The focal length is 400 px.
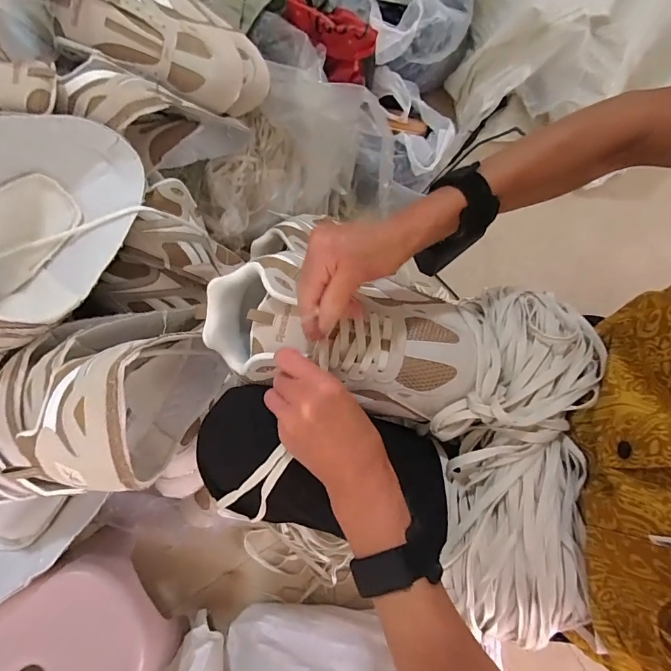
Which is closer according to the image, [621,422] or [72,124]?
[621,422]

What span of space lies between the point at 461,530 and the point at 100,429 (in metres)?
0.31

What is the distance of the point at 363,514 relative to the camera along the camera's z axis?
0.868 feet

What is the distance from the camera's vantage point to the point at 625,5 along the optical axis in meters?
0.70

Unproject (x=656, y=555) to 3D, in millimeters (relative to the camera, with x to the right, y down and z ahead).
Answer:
(185, 126, 230)

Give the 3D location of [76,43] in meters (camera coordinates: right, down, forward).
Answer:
(-0.309, -0.348, 0.477)

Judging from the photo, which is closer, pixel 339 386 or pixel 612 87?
pixel 339 386

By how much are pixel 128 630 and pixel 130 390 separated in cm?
34.7

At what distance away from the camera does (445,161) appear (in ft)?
2.79

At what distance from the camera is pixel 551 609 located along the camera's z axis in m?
0.31

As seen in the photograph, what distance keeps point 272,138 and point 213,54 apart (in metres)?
0.18

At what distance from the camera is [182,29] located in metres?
0.50

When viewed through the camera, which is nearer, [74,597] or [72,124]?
[72,124]

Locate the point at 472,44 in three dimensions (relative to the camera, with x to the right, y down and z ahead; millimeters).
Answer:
(285, -608, 835)

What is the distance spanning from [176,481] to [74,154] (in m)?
0.44

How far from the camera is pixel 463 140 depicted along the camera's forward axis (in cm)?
84.3

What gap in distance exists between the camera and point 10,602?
0.48m

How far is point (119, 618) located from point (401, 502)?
48.4 centimetres

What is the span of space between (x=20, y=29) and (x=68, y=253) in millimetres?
309

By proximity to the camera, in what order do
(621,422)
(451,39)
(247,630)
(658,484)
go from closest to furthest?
(658,484) < (621,422) < (247,630) < (451,39)

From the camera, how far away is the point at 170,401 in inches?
18.76

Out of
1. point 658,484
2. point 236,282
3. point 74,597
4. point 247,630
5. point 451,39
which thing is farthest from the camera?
point 451,39

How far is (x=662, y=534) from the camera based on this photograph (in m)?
0.22
